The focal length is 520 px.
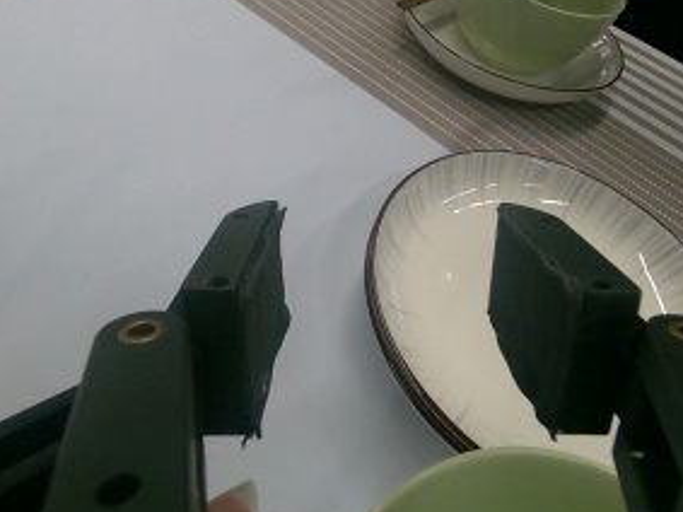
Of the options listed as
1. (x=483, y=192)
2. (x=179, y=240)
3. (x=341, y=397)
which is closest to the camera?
(x=341, y=397)

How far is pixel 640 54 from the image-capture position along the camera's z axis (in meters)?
0.479

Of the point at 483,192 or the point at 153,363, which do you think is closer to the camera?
the point at 153,363

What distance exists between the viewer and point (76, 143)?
0.273 metres

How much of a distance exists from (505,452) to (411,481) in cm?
2.6

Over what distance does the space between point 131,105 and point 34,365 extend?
161 mm

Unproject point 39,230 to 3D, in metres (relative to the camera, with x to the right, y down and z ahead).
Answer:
(-0.137, -0.012, 0.238)

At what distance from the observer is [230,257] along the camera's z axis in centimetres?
8.8

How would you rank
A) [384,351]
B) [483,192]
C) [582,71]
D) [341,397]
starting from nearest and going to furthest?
1. [384,351]
2. [341,397]
3. [483,192]
4. [582,71]

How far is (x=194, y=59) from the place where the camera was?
0.335 m

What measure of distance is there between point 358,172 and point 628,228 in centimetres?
15.2

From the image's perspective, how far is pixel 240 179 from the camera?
0.926 ft

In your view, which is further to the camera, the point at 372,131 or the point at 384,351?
the point at 372,131

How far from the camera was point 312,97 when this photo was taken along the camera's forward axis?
33.6 cm

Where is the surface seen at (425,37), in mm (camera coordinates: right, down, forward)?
(59, -153, 363)

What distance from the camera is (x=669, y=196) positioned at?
0.357 m

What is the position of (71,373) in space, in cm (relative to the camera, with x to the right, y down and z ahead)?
(-10.5, 4.6, 20.4)

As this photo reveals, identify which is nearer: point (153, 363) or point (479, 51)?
point (153, 363)

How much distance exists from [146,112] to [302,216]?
11.1 cm

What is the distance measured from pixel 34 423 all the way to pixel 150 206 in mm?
200

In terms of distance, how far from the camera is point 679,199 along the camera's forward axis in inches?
14.04

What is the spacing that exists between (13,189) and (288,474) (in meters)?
0.184

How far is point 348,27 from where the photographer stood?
15.58 inches
